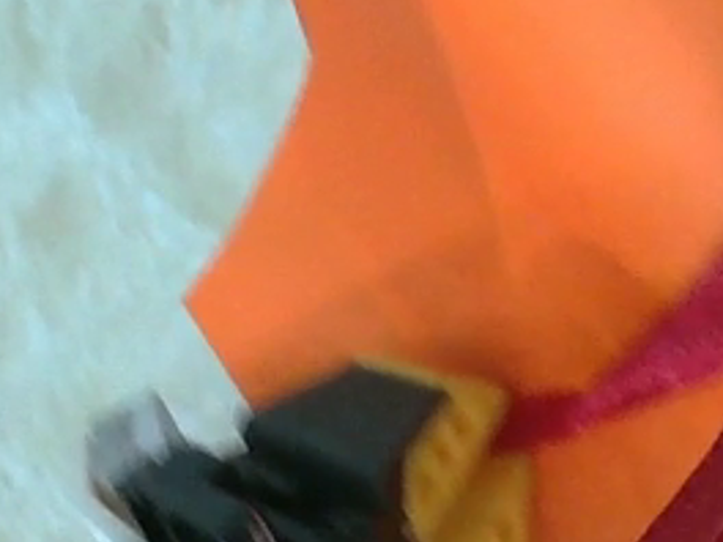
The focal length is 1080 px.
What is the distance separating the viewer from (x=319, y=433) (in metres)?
0.26

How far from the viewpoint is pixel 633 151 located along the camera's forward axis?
0.24 m

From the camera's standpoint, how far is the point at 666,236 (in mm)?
244

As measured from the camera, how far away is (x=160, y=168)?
1.414ft

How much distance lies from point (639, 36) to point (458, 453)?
10.5 centimetres

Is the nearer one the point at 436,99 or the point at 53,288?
the point at 436,99

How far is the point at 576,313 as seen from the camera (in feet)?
0.91

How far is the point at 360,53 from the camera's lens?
327 mm

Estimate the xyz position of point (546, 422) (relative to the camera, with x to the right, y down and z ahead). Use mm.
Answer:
(50, 42, 292)

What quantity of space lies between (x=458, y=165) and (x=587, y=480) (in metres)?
0.09

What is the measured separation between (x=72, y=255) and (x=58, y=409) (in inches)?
2.98

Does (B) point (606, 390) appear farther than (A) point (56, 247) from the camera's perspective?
No

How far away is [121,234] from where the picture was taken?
45.3cm

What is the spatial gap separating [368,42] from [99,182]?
0.18 metres

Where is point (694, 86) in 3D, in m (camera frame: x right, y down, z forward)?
(0.068, -0.037, 0.228)

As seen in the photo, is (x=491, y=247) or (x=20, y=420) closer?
(x=491, y=247)

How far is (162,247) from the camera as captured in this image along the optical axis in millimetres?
435

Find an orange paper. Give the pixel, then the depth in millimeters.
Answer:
(669, 36), 229 millimeters
